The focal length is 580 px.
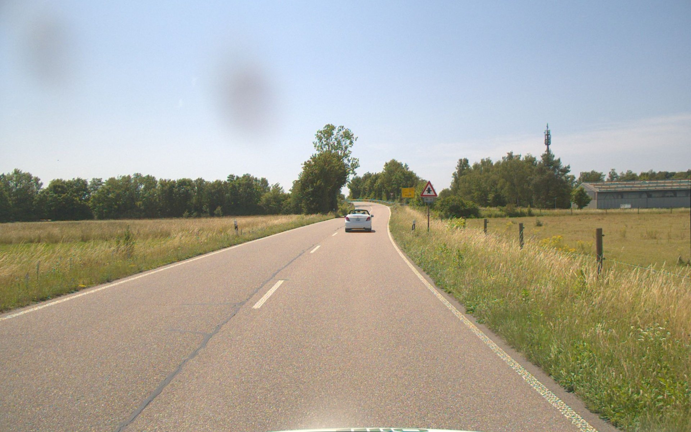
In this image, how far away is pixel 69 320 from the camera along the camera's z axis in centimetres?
798

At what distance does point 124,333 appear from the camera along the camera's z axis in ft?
23.6

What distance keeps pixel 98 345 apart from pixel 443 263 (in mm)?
9450

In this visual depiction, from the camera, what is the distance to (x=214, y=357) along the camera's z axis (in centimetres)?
619

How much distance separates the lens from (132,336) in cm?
707

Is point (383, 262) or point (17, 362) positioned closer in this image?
point (17, 362)

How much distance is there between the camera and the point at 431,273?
14.4 m

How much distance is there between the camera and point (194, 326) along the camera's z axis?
7.69 metres

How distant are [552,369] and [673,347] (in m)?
1.21

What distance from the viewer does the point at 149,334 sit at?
281 inches

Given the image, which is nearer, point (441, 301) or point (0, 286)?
point (441, 301)

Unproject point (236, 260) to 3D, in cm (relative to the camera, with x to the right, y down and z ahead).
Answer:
(-347, 138, 1767)

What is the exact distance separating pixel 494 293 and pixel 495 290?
0.65 m

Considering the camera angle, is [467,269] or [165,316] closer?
[165,316]

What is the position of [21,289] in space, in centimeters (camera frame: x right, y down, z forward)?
(-612, 137, 1077)

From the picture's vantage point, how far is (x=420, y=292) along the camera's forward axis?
36.4ft

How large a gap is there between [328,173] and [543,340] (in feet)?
231

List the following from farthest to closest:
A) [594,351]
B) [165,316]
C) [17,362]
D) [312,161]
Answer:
[312,161]
[165,316]
[17,362]
[594,351]

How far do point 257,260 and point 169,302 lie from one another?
26.7 ft

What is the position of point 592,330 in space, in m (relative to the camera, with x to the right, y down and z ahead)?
(2.60, 1.21, 6.24)

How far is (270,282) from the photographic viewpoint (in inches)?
488

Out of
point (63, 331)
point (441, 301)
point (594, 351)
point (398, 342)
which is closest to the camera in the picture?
point (594, 351)

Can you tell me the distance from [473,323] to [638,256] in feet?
56.4
